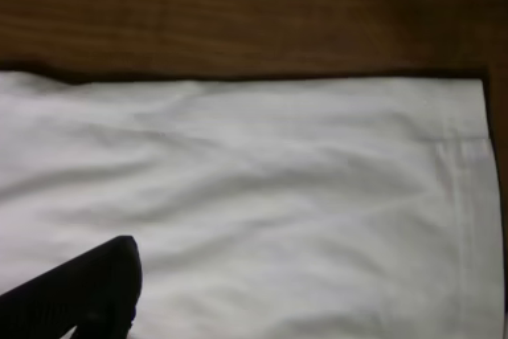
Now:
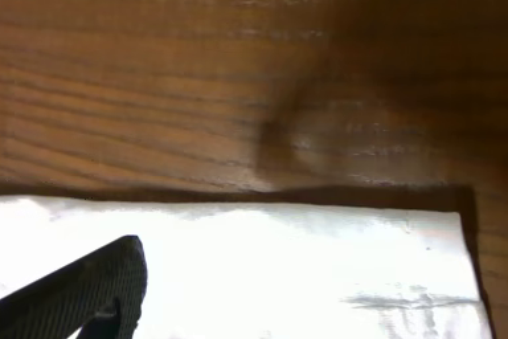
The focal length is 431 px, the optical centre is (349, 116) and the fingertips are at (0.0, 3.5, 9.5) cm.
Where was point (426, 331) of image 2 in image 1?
[457, 157]
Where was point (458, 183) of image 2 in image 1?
[480, 61]
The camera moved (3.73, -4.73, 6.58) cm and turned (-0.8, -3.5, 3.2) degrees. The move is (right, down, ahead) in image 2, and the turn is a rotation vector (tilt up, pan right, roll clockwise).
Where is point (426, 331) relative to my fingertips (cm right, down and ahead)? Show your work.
In image 1: (457, 157)
Lens distortion: small
With the camera's turn undone = (457, 157) rotated by (0.8, 3.5, -3.2) degrees = (487, 145)
Shift in y = 145 − 331 = -186 px
Pixels from centre = 145 − 116 = 29 px
Depth = (focal length × move down − pixels from centre × move ahead) ÷ shift = (431 × (-4.73) − 29 × 6.58) ÷ (-186) = (-2038.63 − 190.82) ÷ (-186) = -2229.45 ÷ (-186) = 12.0 cm
Right of the camera = (x − centre x) × depth ÷ focal length = (426 − 349) × 12.0 ÷ 431 = 2.1 cm
Down from the camera = (y − centre y) × depth ÷ focal length = (331 − 116) × 12.0 ÷ 431 = 6.0 cm
From the fingertips = (right, down, depth) − fingertips = (2.1, 6.0, 12.0) − (0.0, 3.5, 9.5) = (2.1, 2.5, 2.5) cm
Would the fingertips close on that exact spot? no
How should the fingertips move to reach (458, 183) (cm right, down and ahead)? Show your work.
In image 1: (480, 61)
Lens distortion: small
With the camera's turn undone = (480, 61) rotated by (0.8, 3.5, -3.2) degrees = (506, 46)
Shift in y = 46 − 183 = -137 px
Pixels from centre = 46 − 116 = -70 px
Depth = (focal length × move down − pixels from centre × move ahead) ÷ shift = (431 × (-4.73) − (-70) × 6.58) ÷ (-137) = (-2038.63 − (-460.6)) ÷ (-137) = -1578.03 ÷ (-137) = 11.5 cm
Right of the camera = (x − centre x) × depth ÷ focal length = (458 − 349) × 11.5 ÷ 431 = 2.9 cm
Down from the camera = (y − centre y) × depth ÷ focal length = (183 − 116) × 11.5 ÷ 431 = 1.8 cm
From the fingertips = (right, down, depth) − fingertips = (2.9, 1.8, 11.5) − (0.0, 3.5, 9.5) = (2.9, -1.7, 2.0) cm
Would the fingertips close on that exact spot? no
